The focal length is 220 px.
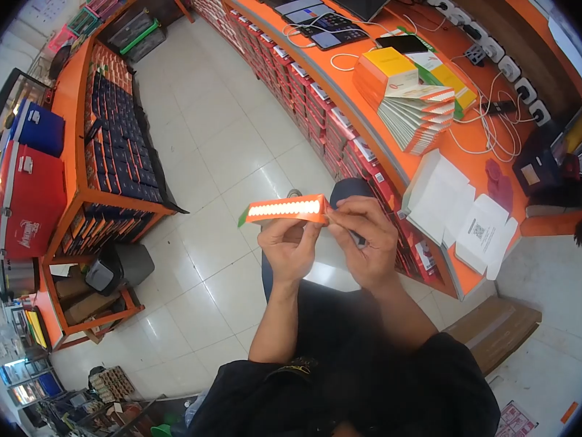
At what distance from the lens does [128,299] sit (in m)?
1.254

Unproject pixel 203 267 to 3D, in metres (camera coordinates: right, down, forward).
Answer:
(-0.550, 0.308, 1.306)

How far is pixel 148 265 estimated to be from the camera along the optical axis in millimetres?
1389

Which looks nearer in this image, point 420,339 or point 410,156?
point 420,339

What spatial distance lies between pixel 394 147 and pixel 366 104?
120 millimetres

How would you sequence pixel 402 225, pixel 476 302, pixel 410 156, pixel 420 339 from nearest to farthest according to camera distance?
pixel 420 339 < pixel 410 156 < pixel 402 225 < pixel 476 302

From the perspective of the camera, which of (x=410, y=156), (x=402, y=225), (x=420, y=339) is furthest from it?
(x=402, y=225)

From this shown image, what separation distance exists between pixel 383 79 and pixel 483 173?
37.0cm

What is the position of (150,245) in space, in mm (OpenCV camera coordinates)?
(-1036, 193, 1402)

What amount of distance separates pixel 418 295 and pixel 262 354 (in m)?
1.266

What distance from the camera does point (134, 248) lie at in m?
1.370

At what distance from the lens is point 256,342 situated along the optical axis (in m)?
0.354

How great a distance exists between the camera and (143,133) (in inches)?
51.88

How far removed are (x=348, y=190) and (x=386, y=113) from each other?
29.8 centimetres

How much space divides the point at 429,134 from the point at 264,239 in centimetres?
35.7

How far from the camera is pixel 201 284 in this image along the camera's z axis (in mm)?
1340

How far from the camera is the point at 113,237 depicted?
1086 millimetres

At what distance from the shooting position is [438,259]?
456 mm

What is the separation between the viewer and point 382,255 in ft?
0.828

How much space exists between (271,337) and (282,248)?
0.166 meters

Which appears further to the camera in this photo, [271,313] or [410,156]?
[410,156]

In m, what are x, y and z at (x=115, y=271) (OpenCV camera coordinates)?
(-1.040, 0.307, 0.993)
